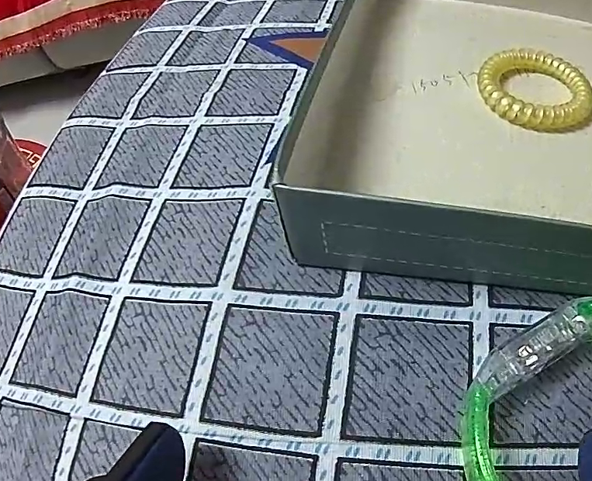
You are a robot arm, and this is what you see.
> What distance is the spot at pixel [306, 309] from the camera at? A rough figure will do. Use a full sentence.
Looking through the camera, the spot at pixel [306, 309] is about 0.14 m away.
> Checking: how far is the spot at pixel [144, 104] from the spot at pixel [137, 344]? A rough figure will do. Use a full sentence.
Measured point to point, the spot at pixel [144, 104] and the spot at pixel [137, 344] are 0.13 m apart.
> From this vantage point, how far off is the spot at pixel [343, 60]? A rough figure will do. Use a full sentence.
Relative to the camera, the spot at pixel [343, 60] sits at a depth of 0.19 m.
> How much distance separates the camera from the spot at pixel [137, 344]? A rough figure will do. Use a full sentence.
The camera depth at the spot at pixel [137, 344] is 0.14 m.
> Estimate the camera's range to the spot at pixel [297, 322]. A rough figure will do. Use a full sentence.
The camera depth at the spot at pixel [297, 322] is 0.14 m.
> Kindly provide the distance between the spot at pixel [18, 479] and the spot at pixel [343, 60]. A rough figure will do. Use a full sentence.
The 3D distance between the spot at pixel [18, 479] and the spot at pixel [343, 60] comes to 0.19 m.
> I need to know which is nearer the camera, the spot at pixel [18, 479] or the spot at pixel [144, 104]. Use a full sentence.
Between the spot at pixel [18, 479] and the spot at pixel [144, 104], the one closer to the camera is the spot at pixel [18, 479].
> In the actual world, the spot at pixel [296, 121] is how far from the spot at pixel [297, 322]? A rough figure will do. Use a full sentence.
The Euclidean distance from the spot at pixel [296, 121] to the spot at pixel [297, 322] measures 0.06 m.
